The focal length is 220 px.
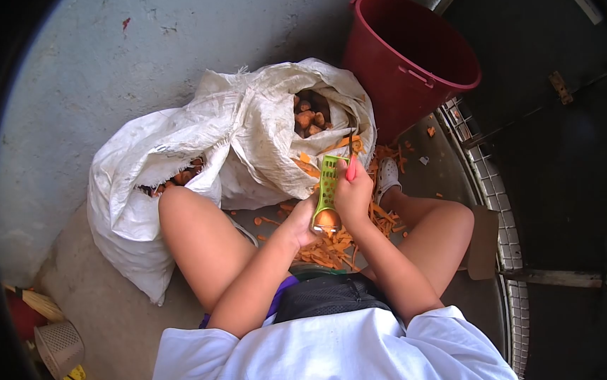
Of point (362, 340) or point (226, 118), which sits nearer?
point (362, 340)

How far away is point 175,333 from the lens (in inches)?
8.95

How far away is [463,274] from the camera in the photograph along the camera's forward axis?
0.806 m

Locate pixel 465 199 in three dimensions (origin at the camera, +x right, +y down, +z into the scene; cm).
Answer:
(84.6, 3.5, 91.9)

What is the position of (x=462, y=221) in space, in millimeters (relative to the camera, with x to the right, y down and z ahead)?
(340, 63, 375)

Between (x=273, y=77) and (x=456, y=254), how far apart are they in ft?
2.102

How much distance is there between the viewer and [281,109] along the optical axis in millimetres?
524

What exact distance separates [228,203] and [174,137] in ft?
1.000

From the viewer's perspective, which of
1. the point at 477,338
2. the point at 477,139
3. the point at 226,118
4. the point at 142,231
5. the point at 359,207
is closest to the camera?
the point at 477,338

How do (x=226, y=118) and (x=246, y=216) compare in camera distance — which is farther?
(x=246, y=216)

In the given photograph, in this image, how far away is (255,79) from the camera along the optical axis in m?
0.530

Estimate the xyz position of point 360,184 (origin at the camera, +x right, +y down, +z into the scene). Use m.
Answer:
(0.088, -0.008, 0.330)

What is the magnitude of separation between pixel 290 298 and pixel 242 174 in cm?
39.4

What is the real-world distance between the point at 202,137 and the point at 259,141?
14.4cm

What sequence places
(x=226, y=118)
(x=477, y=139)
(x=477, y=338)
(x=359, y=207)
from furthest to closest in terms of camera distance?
(x=477, y=139) → (x=226, y=118) → (x=359, y=207) → (x=477, y=338)

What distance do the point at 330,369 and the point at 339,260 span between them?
627 mm

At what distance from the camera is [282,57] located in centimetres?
84.4

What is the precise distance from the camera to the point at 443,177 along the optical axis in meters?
0.915

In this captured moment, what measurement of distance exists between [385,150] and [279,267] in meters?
0.743

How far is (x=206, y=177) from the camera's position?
0.473 metres

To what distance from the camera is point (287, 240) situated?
0.345 meters

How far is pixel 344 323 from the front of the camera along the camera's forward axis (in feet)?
0.813
